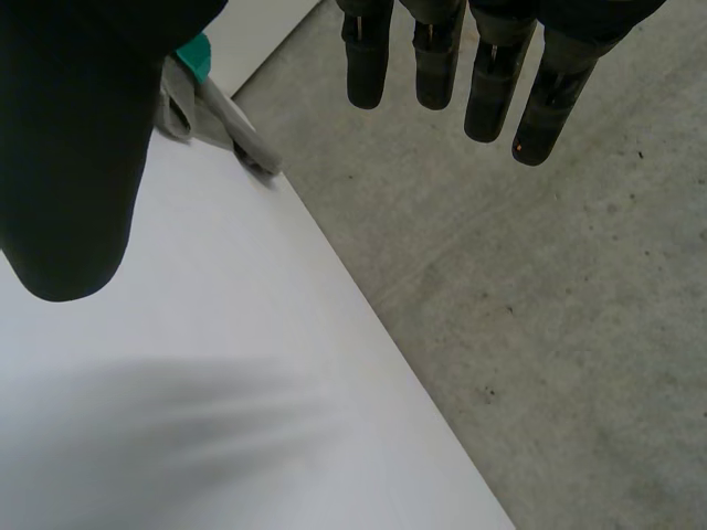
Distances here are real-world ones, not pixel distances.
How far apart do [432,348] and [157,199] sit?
1.424 feet

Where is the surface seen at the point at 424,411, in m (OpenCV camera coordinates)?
(0.099, 0.199, 0.576)

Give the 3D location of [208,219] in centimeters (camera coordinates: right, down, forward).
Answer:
(-14.6, -4.4, 45.0)

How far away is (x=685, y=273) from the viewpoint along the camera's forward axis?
1.715 ft

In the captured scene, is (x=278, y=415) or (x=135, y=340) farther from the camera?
(x=278, y=415)

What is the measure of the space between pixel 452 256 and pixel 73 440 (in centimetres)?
55.2

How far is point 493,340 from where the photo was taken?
0.612 metres

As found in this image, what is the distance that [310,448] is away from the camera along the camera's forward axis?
0.323 metres

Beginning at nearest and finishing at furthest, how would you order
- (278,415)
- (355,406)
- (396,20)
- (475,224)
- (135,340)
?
(135,340) → (278,415) → (355,406) → (475,224) → (396,20)

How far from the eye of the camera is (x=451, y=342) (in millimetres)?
639

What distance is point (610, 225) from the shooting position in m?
0.570

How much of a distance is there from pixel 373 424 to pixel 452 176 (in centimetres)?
41.7

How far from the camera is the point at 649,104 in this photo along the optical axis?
576 millimetres

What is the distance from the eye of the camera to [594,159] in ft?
1.951

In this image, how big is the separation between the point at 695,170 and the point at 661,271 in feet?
0.438

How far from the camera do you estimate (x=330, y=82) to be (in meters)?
0.840

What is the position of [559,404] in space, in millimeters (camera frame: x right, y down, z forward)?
(271, 185, 558)

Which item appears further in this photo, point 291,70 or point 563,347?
point 291,70

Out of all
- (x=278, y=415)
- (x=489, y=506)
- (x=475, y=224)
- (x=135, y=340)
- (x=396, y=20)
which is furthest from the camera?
(x=396, y=20)

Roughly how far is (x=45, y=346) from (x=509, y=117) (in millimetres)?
650

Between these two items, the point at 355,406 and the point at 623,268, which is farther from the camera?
the point at 623,268

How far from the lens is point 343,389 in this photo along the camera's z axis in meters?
0.426

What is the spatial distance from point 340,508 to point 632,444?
1.335 feet
